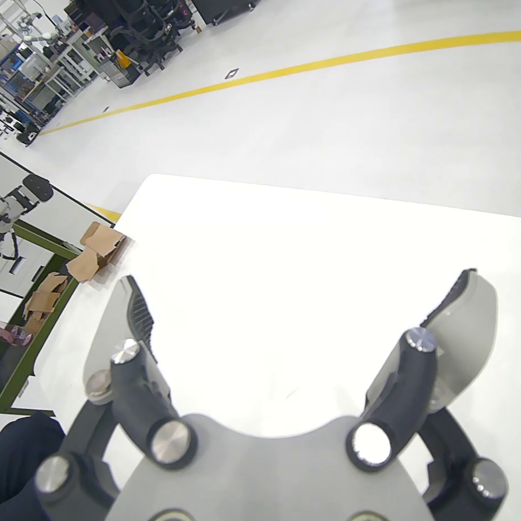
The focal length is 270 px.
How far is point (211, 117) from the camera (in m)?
2.102
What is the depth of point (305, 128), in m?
1.550
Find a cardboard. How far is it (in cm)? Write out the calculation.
Position in the image: (102, 240)
Opposite edges: (74, 278), (110, 228)
Size in the image = sqrt((110 - 74)^2 + (278 - 228)^2) = 62 px
Real size: about 15.4 cm
Depth = focal length * real size / size in the image = 270 * 15.4 / 62 = 67.1 cm
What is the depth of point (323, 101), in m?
1.600
